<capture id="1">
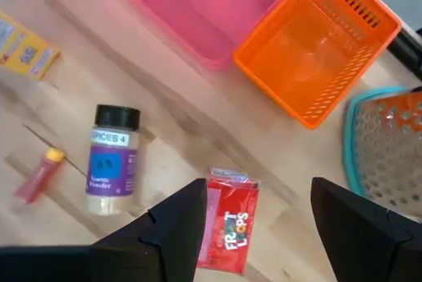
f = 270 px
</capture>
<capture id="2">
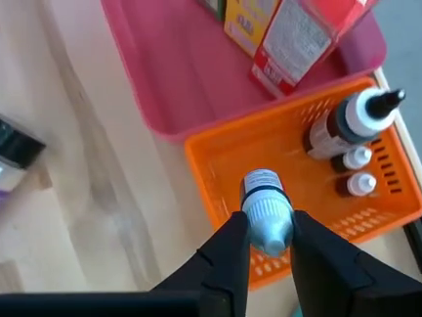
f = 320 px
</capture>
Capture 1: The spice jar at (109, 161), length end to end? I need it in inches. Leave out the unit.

4.3

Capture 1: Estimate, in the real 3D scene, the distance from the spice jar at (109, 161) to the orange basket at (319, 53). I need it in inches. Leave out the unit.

10.6

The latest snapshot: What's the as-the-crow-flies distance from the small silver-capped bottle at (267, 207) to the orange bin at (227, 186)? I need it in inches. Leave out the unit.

6.8

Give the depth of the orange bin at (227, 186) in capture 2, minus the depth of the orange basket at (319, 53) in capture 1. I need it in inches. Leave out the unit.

-2.1

